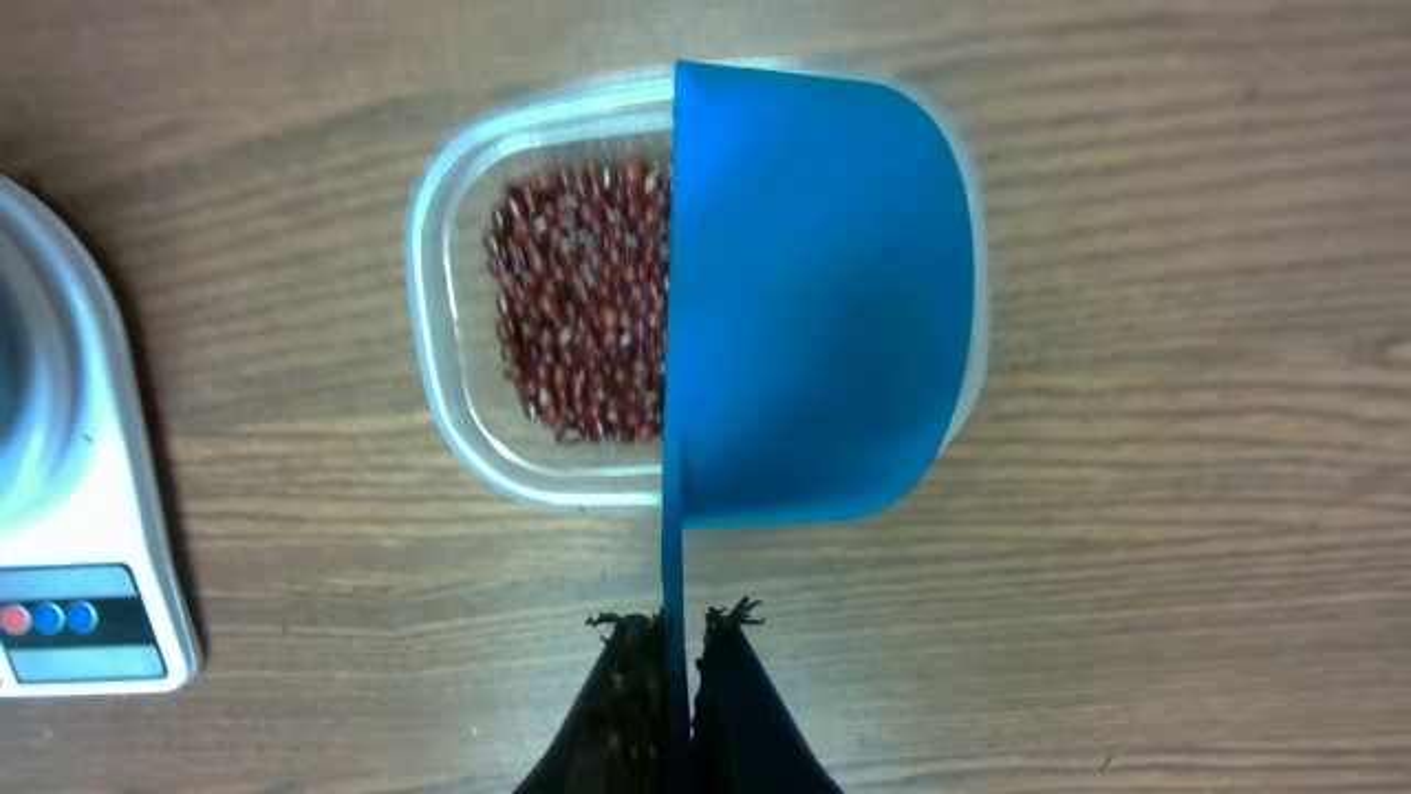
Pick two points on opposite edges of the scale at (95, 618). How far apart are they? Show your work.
Real size ≈ 17.7 cm
Edges: (99, 267), (99, 693)
Size in the image = 693 - 267 = 426 px
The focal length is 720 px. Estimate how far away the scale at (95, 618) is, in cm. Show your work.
Distance = focal length · real size / size in the image = 720 · 17.7 / 426 = 29.9 cm
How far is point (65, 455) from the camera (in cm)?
26.4
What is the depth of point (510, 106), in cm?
26.0
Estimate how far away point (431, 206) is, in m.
0.20
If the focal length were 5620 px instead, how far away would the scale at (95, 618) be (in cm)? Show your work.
Distance = focal length · real size / size in the image = 5620 · 17.7 / 426 = 233.5 cm
